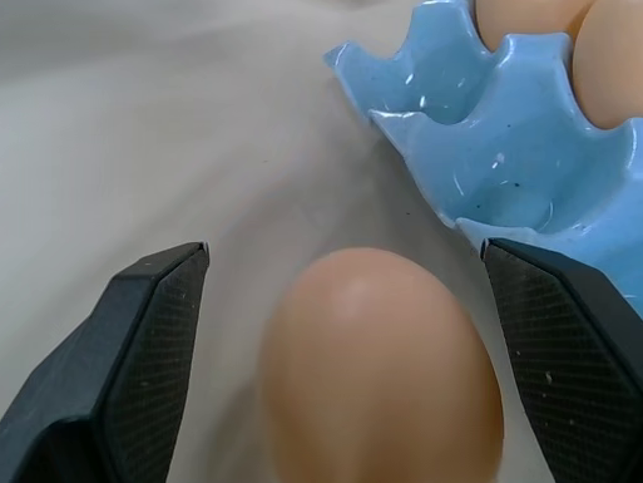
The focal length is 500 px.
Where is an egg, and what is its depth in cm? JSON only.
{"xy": [381, 405], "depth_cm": 7.5}
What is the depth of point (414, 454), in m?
0.073
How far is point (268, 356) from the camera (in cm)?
9.0
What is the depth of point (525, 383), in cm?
8.2
